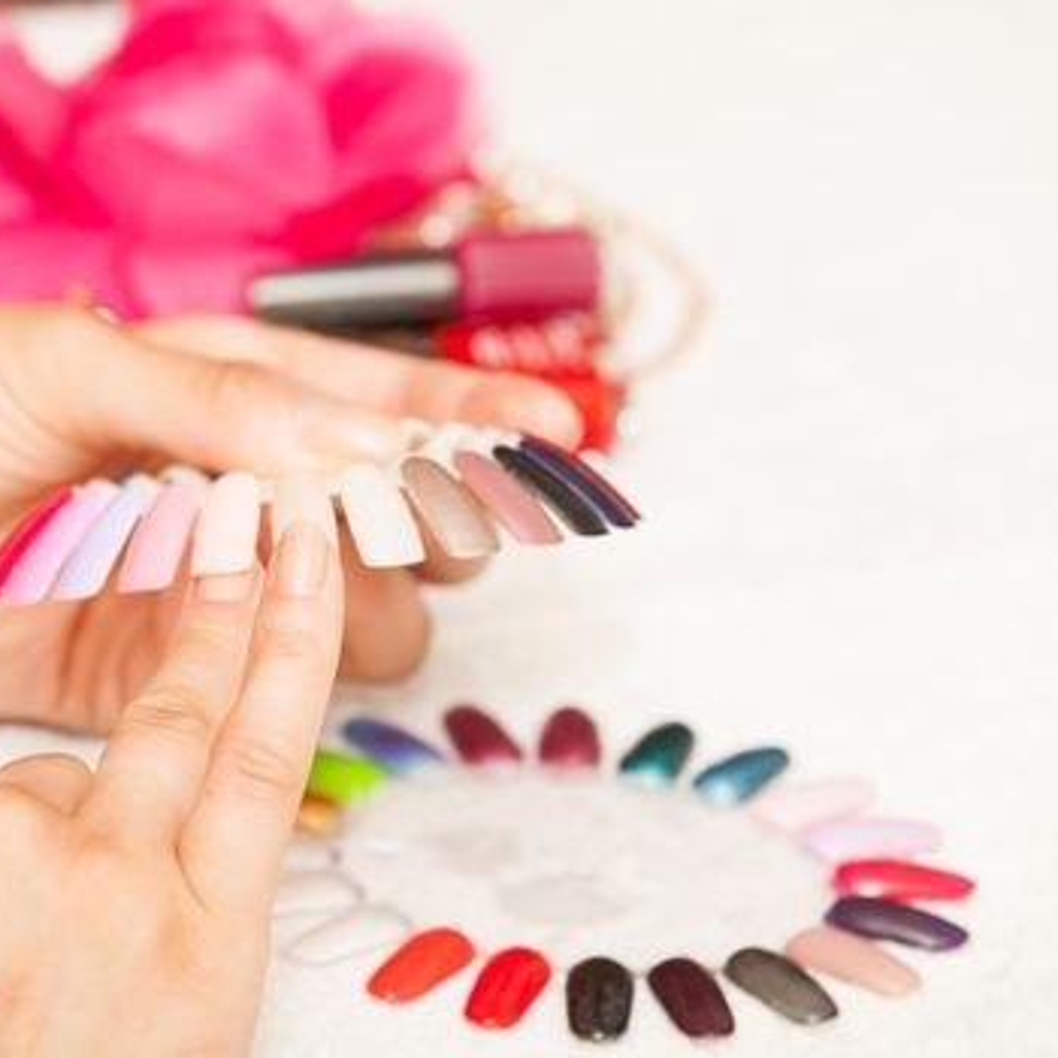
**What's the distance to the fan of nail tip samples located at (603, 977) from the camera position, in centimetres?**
About 52.3 cm

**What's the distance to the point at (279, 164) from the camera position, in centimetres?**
About 71.2 cm

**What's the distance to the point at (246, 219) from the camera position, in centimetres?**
About 71.0 cm

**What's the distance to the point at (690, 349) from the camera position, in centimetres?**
About 73.1 cm

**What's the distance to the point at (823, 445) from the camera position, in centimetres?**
About 68.6 cm

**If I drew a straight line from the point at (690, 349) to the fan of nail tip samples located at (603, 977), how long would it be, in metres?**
About 0.243 m

